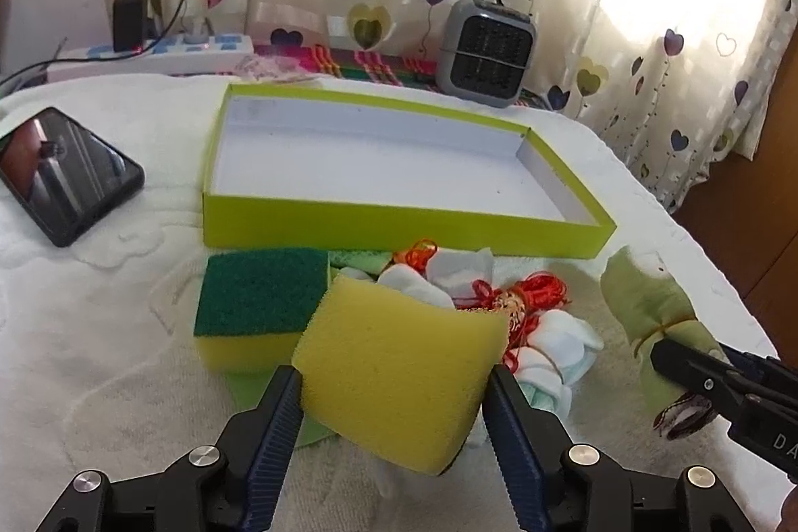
Hit the black phone from its left side, as seen in the image: would it move toward the picture's middle? Answer: yes
If a printer prints this photo starting from its bottom edge, which of the yellow sponge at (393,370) or the black phone gets printed first? Answer: the yellow sponge
Would a hand coming straight in from the left edge of the frame pass the black phone's horizontal position before reaching the yellow sponge's? Answer: yes
